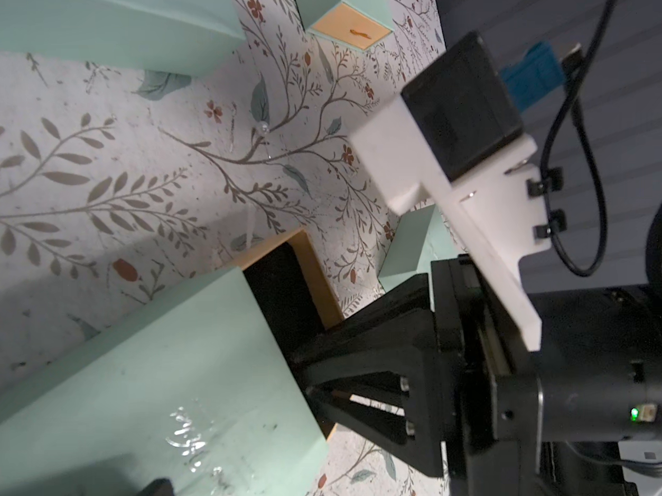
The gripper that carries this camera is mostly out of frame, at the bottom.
The jewelry box near 105,416: lateral and vertical shift needed to align the TCP? Use centimetres. Digits only. Count right and down as positive.
=> [-6.3, -2.0]
how far forward along the tool axis is the jewelry box near 105,416 relative to the finger tips
Use centimetres. Digits only.
=> 0.7
